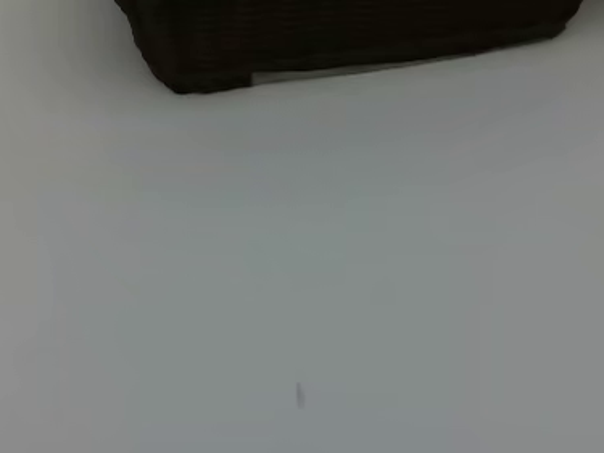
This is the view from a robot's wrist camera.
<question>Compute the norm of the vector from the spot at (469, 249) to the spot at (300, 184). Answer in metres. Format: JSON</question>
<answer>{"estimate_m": 0.09}</answer>
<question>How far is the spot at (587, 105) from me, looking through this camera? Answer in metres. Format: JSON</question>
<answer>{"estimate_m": 0.52}</answer>
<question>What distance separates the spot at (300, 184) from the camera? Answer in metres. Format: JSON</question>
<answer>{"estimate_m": 0.49}</answer>
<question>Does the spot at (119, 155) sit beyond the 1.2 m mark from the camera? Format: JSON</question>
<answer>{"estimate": false}</answer>
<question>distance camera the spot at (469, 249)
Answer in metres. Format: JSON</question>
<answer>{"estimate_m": 0.46}</answer>
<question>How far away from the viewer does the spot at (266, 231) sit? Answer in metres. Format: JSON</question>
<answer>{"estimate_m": 0.47}</answer>
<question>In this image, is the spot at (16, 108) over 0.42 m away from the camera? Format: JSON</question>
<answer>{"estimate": true}</answer>
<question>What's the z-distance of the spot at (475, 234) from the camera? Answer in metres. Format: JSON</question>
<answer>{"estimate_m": 0.47}</answer>
